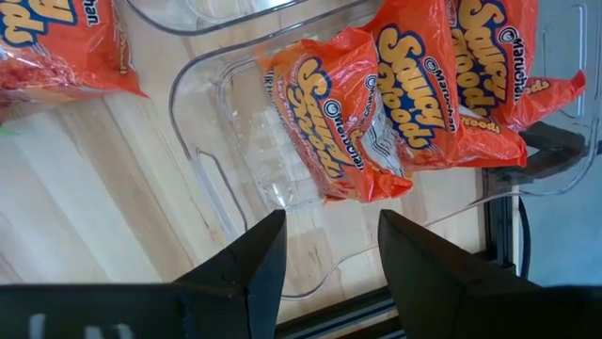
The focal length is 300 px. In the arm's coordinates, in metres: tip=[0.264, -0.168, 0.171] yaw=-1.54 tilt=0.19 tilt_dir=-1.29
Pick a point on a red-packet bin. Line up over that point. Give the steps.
Red-packet bin: at (203, 154)
Where the gripper would land: (280, 132)
Error right in the image ~ -0.070 m
Error up in the image ~ -0.019 m
Image right, in the arm's axes = (cos(yaw), sin(yaw)) = (cos(-1.54), sin(-1.54)) = (0.031, -1.000)
Image up, in the arm's axes = (-sin(yaw), cos(yaw)) = (1.000, 0.031)
Move = error right * image right + error up * image up = -0.070 * (0.031, -1.000) + (-0.019) * (1.000, 0.031) = (-0.021, 0.069) m
Goal = tip + move = (0.264, -0.168) + (-0.021, 0.069) = (0.243, -0.099) m
Length of the move = sqrt((-0.021)**2 + 0.069**2) = 0.072 m
Already lined up (within 0.02 m)? 0.072 >= 0.02, so no
